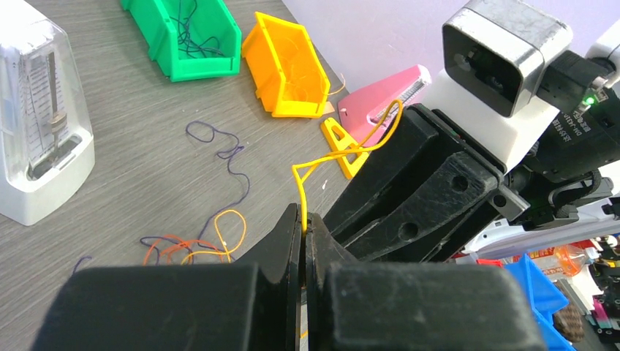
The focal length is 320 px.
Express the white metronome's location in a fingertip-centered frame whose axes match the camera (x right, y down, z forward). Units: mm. (-205, -53, 97)
